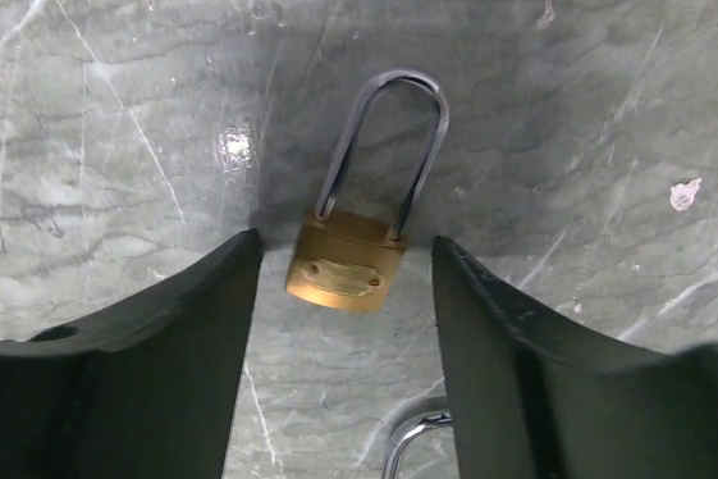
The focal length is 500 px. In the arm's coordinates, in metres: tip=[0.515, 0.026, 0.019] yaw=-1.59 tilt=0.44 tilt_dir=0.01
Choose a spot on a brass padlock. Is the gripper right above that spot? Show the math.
Brass padlock: at (342, 274)
Spot straight below the gripper: (347, 245)
Gap right in the image ≈ -0.001 m
Gap up in the image ≈ -0.004 m
Image right, in the arm's axes = (cos(yaw), sin(yaw)) = (cos(-1.59), sin(-1.59)) = (-0.019, -1.000)
Image up, in the arm's axes = (-sin(yaw), cos(yaw)) = (1.000, -0.019)
Move = gap right × image right + gap up × image up = -0.001 × (-0.019, -1.000) + (-0.004) × (1.000, -0.019) = (-0.004, 0.001) m
New position = tip + move = (0.515, 0.026) + (-0.004, 0.001) = (0.511, 0.027) m
Length of the move = √((-0.004)² + 0.001²) = 0.004 m
Lined up (within 0.02 m)? 0.004 < 0.02, so yes
